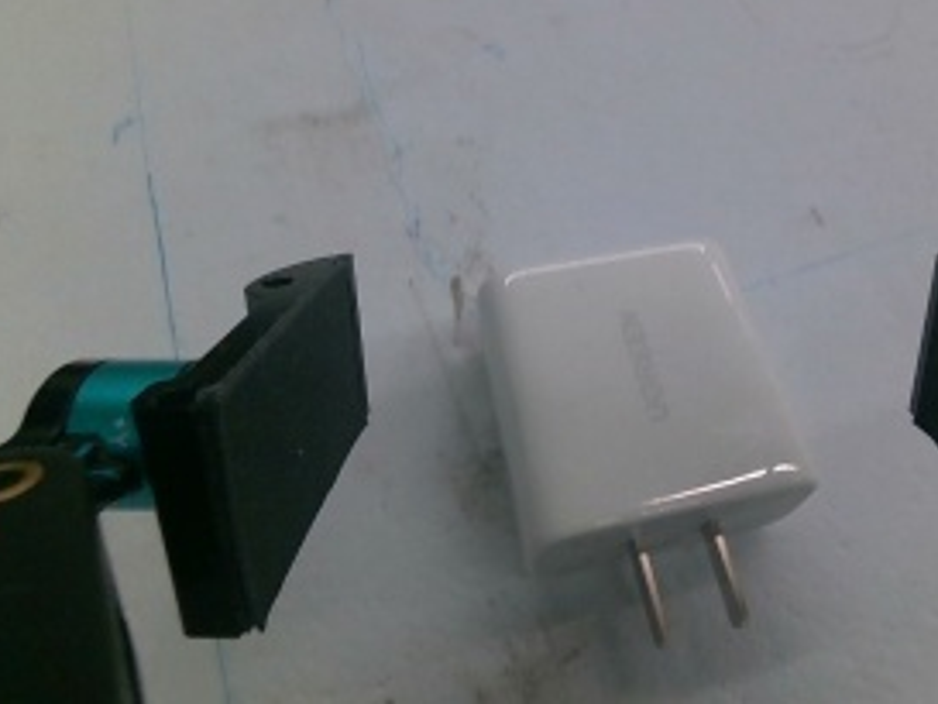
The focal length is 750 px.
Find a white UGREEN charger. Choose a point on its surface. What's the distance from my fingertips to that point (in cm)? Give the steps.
Where the fingertips would meet: at (638, 341), depth ≈ 11.4 cm
White UGREEN charger: at (651, 451), depth ≈ 11.8 cm
Forward = object depth - fingertip depth = 11.8 - 11.4 = 0.4 cm
Right of the fingertips ≈ 0.3 cm
Down from the fingertips ≈ 1.8 cm
Total distance = √(forward² + right² + down²) = √(0.4² + 0.3² + 1.8²) = 1.9 cm
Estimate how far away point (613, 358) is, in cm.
12.7
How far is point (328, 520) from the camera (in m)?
0.134
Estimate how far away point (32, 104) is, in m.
0.184
